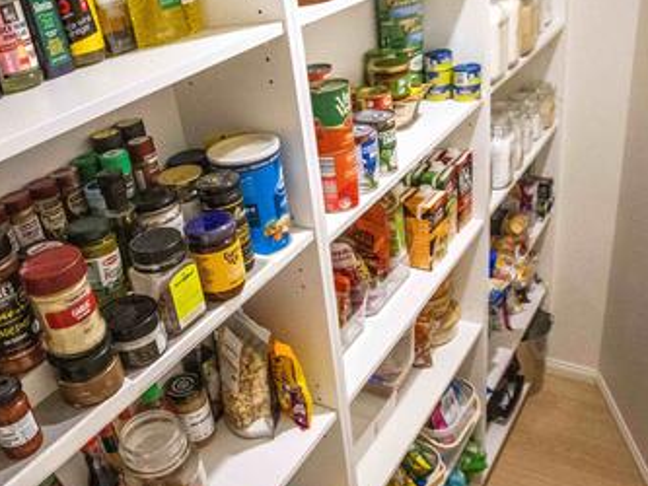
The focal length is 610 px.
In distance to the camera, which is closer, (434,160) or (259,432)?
(259,432)

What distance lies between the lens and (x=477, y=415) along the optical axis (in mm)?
1970

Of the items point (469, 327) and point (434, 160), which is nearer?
point (434, 160)

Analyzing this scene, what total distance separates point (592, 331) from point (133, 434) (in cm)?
223

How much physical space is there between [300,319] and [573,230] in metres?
1.77

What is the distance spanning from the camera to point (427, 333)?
1.67 meters

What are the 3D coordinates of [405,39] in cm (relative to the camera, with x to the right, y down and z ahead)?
(18, -48, 150)

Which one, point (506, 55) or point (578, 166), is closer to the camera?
point (506, 55)

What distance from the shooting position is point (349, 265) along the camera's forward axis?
1.29 metres

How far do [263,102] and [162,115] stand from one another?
0.20 meters

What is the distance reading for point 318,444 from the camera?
1.16m

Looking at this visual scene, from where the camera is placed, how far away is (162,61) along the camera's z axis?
70 centimetres

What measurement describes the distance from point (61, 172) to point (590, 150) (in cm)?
203

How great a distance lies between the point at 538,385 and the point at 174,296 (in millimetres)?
2309

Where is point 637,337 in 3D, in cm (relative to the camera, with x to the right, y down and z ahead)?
(104, 32, 228)

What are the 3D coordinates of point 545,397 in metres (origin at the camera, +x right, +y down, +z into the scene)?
(0.89, 0.64, 2.70)

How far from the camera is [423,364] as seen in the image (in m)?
1.72

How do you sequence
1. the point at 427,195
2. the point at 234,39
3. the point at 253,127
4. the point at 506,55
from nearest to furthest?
the point at 234,39 < the point at 253,127 < the point at 427,195 < the point at 506,55

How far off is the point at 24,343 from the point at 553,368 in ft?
8.45

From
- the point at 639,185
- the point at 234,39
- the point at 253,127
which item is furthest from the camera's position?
the point at 639,185

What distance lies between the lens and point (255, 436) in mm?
1072

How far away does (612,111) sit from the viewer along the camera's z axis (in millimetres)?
2246

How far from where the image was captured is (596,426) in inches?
99.4
